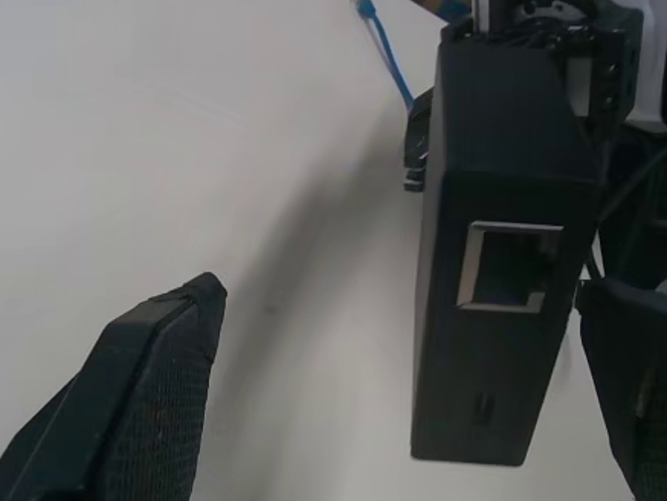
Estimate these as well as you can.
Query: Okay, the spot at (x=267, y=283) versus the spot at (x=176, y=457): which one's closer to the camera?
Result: the spot at (x=176, y=457)
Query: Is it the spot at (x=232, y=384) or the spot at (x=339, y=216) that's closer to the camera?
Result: the spot at (x=232, y=384)
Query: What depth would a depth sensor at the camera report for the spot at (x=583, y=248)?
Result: 3.2 inches
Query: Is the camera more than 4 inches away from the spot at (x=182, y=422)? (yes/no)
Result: no
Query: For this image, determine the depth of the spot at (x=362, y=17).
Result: 18.9 inches
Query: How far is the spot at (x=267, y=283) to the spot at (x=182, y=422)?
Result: 5.6 inches
